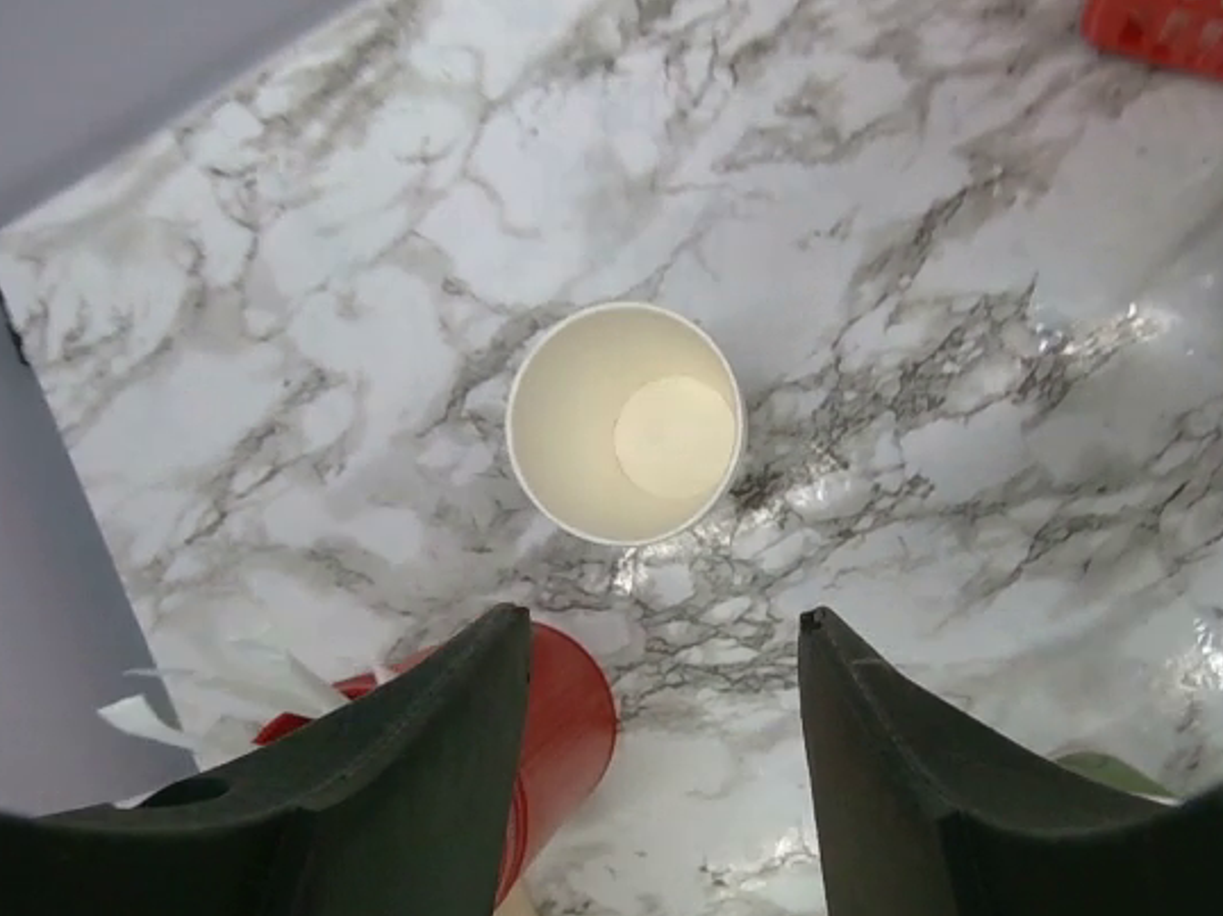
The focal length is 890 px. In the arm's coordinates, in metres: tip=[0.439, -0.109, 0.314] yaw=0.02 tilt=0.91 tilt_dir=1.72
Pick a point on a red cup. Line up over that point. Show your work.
Red cup: pixel (569, 733)
Spot straight below the gripper: (780, 561)
Offset right in the image ≈ -0.087 m
Offset up in the image ≈ -0.073 m
Image right, in the arm's axes = (cos(yaw), sin(yaw)) = (cos(0.02), sin(0.02)) = (1.000, 0.020)
Image up, in the arm's axes = (-sin(yaw), cos(yaw)) = (-0.020, 1.000)
Move = offset right × image right + offset up × image up = -0.087 × (1.000, 0.020) + (-0.073) × (-0.020, 1.000) = (-0.086, -0.075) m
Goal = tip + move = (0.439, -0.109) + (-0.086, -0.075) = (0.353, -0.184) m
Distance to move = √((-0.086)² + (-0.075)²) = 0.114 m
Already lined up (within 0.02 m)? 0.114 ≥ 0.02, so no
